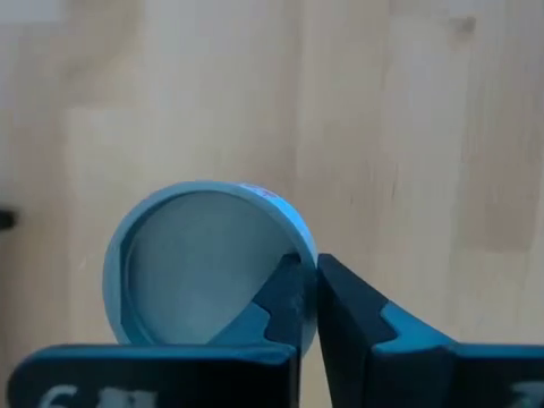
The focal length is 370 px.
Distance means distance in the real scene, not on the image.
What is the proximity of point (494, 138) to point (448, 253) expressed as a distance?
0.07 meters

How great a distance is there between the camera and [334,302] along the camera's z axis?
7.7 cm

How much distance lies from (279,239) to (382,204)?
0.383 feet

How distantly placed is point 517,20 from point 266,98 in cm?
14.1

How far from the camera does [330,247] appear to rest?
0.711ft

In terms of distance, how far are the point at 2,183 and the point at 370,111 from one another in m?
0.22

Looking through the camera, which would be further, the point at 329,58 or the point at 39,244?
the point at 39,244

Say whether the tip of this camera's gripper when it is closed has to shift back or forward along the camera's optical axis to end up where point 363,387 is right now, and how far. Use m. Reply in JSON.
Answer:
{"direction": "back", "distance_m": 0.048}

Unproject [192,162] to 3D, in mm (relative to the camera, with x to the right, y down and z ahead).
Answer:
(-47, -24, 215)

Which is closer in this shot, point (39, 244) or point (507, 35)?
point (507, 35)

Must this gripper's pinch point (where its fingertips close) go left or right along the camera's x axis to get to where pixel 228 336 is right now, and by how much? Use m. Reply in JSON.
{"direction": "left", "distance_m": 0.017}

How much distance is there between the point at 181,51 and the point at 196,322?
0.15m

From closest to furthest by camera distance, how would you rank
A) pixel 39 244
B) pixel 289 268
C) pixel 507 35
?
pixel 289 268 → pixel 507 35 → pixel 39 244

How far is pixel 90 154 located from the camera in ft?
0.71

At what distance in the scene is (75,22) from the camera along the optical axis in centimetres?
20.9

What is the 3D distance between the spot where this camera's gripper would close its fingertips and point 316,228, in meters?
0.11

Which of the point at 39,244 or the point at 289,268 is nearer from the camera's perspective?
the point at 289,268

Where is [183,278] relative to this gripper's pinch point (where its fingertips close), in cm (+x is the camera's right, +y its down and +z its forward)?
(-3.9, 0.4, 1.1)

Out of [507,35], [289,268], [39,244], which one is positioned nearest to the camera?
[289,268]

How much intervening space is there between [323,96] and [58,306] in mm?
208

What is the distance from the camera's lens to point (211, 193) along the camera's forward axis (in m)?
0.12

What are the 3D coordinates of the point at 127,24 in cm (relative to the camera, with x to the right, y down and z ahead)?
(-8.2, -10.2, 20.7)

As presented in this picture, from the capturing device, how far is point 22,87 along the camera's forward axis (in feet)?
0.70

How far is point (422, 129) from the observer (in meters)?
0.21

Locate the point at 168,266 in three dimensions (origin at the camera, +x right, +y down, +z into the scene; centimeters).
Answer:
(-3.4, 2.1, 12.0)

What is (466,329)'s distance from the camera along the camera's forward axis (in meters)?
0.22

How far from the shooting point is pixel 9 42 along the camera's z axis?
0.695 ft
